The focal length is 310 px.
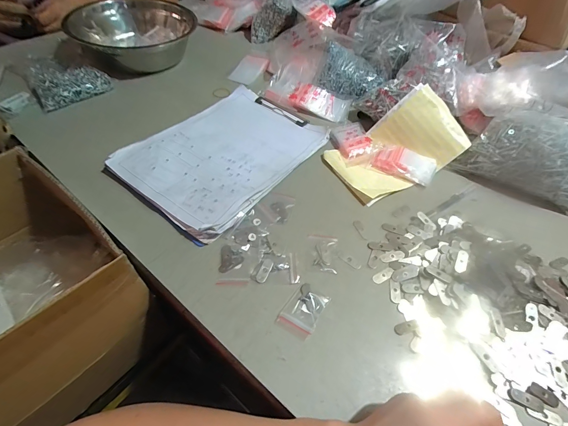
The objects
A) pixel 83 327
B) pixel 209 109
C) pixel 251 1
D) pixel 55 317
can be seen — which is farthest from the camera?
pixel 251 1

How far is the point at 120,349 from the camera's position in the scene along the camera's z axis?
0.393m

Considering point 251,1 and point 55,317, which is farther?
point 251,1

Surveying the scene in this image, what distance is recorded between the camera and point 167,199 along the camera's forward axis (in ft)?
1.387

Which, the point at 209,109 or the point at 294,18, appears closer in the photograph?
the point at 209,109

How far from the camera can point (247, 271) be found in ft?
1.231

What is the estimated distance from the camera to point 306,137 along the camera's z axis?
1.717 feet

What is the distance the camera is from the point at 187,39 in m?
0.663

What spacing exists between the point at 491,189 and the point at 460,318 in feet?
0.830

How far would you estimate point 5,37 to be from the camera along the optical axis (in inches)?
30.02

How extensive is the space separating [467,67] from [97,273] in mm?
708

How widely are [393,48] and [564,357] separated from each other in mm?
550

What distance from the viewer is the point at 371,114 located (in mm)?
552

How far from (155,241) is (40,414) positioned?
224 millimetres

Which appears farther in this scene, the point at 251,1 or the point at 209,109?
the point at 251,1

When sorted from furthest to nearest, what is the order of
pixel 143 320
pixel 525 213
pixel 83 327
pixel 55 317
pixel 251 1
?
pixel 251 1
pixel 525 213
pixel 143 320
pixel 83 327
pixel 55 317

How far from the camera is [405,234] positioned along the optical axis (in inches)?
16.81

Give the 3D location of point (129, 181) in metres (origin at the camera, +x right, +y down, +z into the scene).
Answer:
(-0.218, -0.045, 0.435)

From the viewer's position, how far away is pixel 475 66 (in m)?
0.594

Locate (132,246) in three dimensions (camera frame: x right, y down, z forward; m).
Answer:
(-0.191, 0.042, 0.387)

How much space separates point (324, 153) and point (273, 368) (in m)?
0.336

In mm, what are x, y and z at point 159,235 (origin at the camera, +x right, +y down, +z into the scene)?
(-157, 28, 389)

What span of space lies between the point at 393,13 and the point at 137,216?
1.907 ft
